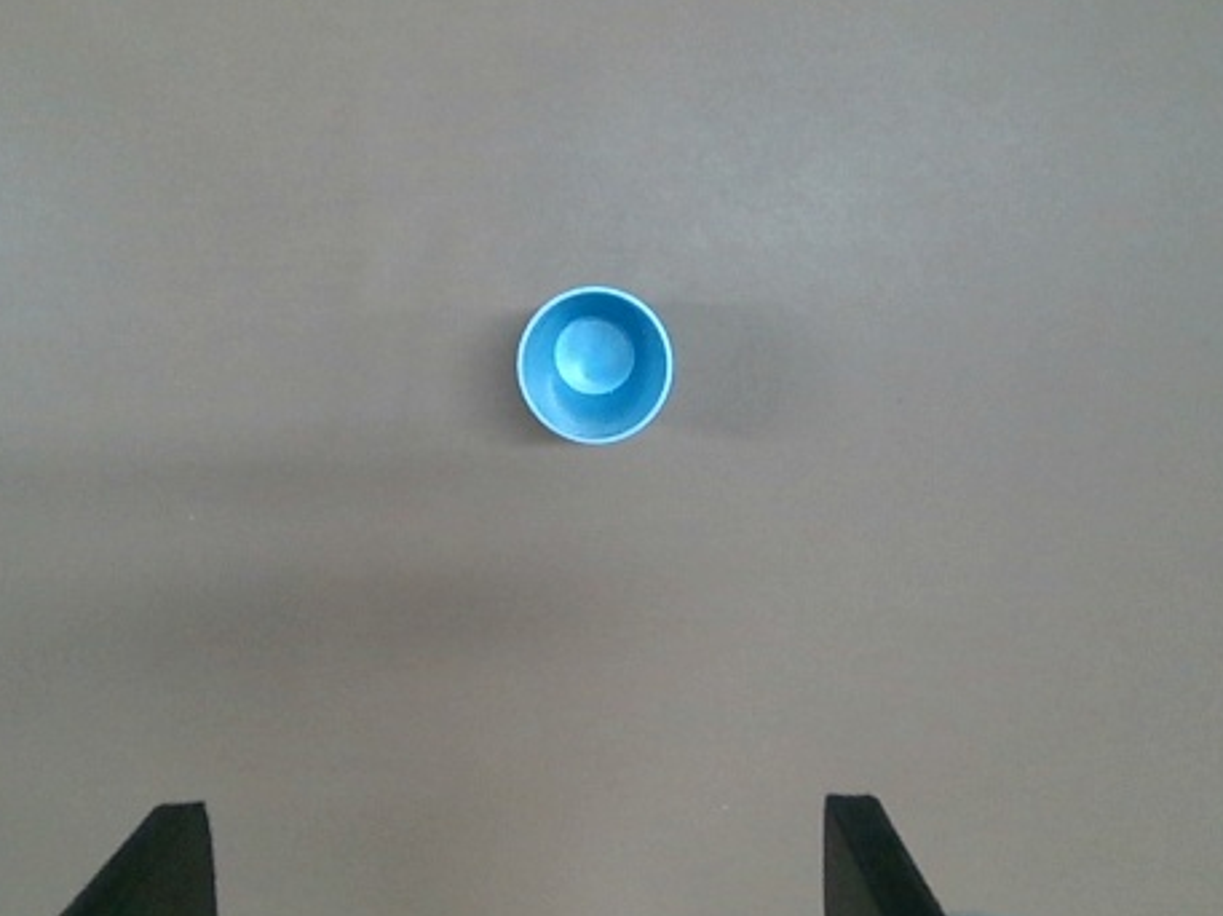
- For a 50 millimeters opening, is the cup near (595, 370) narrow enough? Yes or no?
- No.
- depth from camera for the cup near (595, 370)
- About 61.8 centimeters from the camera.
